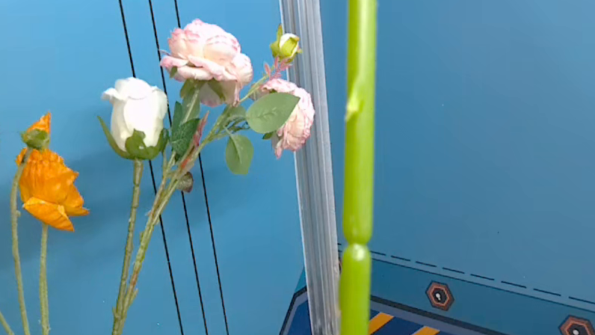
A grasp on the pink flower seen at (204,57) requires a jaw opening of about 5 cm.
